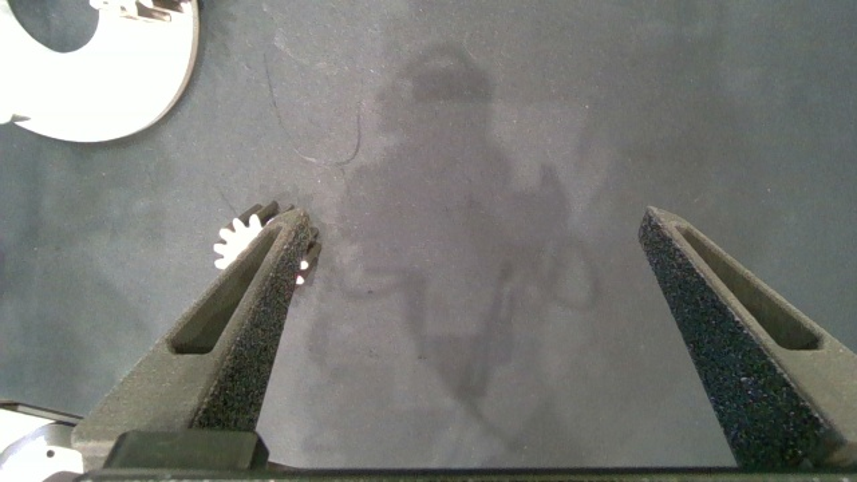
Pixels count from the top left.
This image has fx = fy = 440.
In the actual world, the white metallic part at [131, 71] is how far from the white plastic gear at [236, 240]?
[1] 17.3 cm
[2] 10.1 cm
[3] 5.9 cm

2

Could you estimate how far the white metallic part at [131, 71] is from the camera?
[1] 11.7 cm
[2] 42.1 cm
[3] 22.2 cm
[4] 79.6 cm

3

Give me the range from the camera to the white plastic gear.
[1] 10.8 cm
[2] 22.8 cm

2

